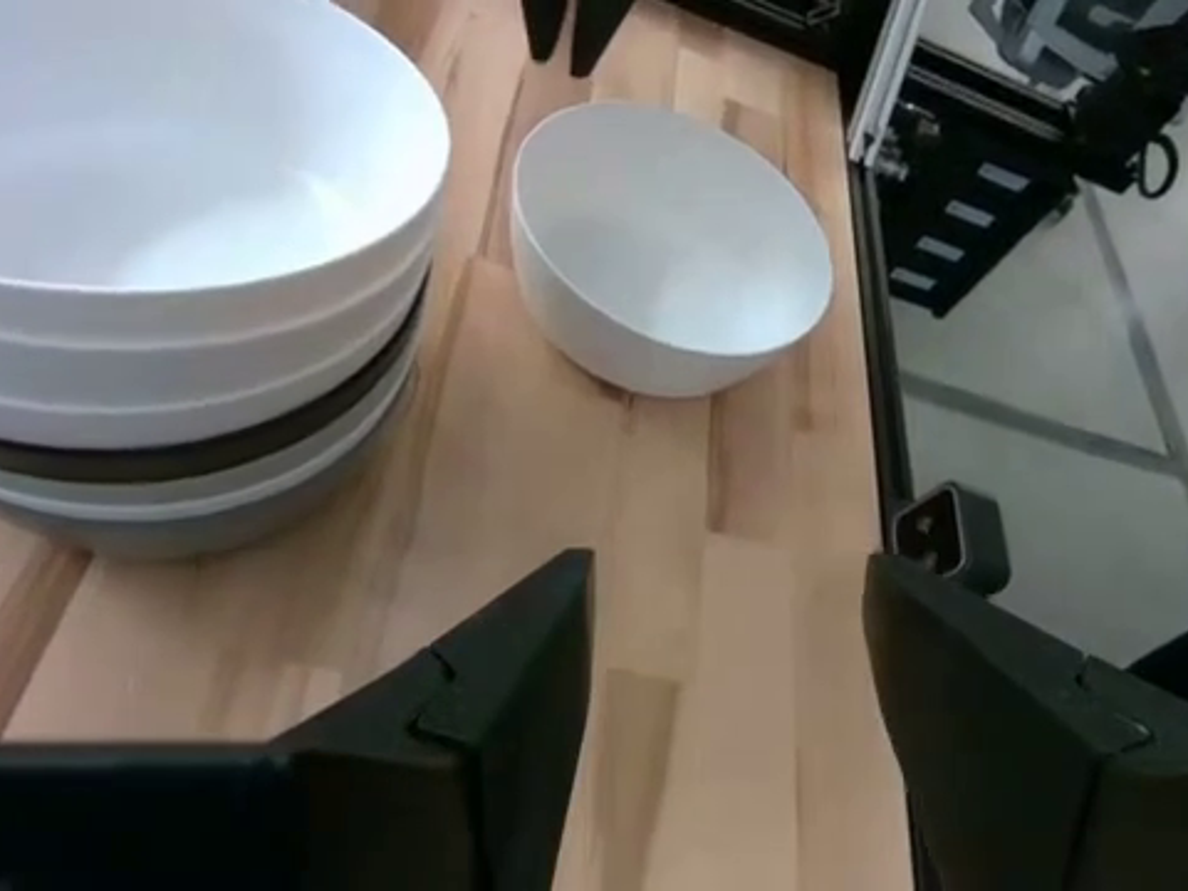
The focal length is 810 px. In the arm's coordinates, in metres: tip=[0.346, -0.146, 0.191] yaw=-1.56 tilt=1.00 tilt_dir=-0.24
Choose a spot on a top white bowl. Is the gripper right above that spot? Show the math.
Top white bowl: at (162, 159)
Spot straight below the gripper: (487, 831)
Gap right in the picture ≈ -0.142 m
Gap up in the picture ≈ 0.176 m
Picture right, in the arm's axes = (cos(yaw), sin(yaw)) = (cos(-1.56), sin(-1.56)) = (0.011, -1.000)
Picture up, in the arm's axes = (-sin(yaw), cos(yaw)) = (1.000, 0.011)
Move = gap right × picture right + gap up × picture up = -0.142 × (0.011, -1.000) + 0.176 × (1.000, 0.011) = (0.174, 0.144) m
Goal = tip + move = (0.346, -0.146) + (0.174, 0.144) = (0.520, -0.002) m
Distance to move = √(0.174² + 0.144²) = 0.226 m
Lined up (within 0.02 m)? 0.226 ≥ 0.02, so no
